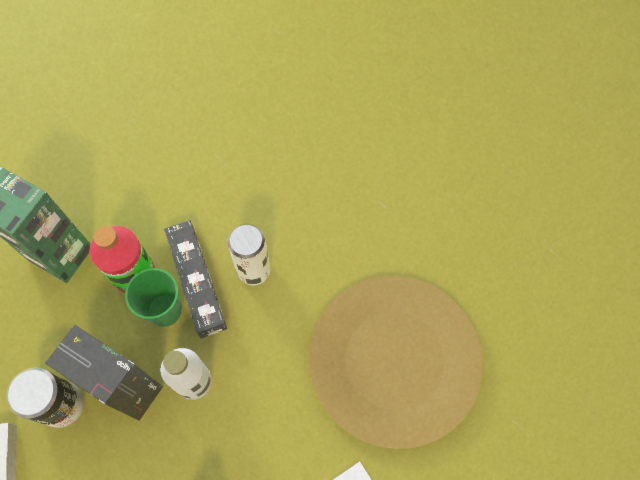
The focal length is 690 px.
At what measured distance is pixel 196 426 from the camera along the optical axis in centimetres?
100.6

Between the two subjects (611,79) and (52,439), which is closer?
(52,439)

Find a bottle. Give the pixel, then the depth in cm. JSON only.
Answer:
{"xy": [186, 373], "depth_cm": 91.0}

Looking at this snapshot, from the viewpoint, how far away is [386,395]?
1.020 meters

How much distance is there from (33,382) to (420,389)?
540mm

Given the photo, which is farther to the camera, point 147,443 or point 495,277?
point 495,277

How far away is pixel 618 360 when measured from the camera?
1.045 meters

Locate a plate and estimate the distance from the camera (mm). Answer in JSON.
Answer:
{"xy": [395, 362], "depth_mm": 1038}

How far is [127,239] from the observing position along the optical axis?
0.977 m

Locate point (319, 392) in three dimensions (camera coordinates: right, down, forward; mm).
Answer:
(-1, 223, 1010)

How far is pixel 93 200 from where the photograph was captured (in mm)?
1136

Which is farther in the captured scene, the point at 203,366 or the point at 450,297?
the point at 450,297

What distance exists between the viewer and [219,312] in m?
1.030

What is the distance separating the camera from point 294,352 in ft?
3.434

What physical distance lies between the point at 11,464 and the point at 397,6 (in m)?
0.997

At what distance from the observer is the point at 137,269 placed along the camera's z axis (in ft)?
3.318

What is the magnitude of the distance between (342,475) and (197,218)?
1.510ft

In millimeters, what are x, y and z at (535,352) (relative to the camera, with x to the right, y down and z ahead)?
(328, 171, 1048)

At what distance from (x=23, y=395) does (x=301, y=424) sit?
0.382 meters
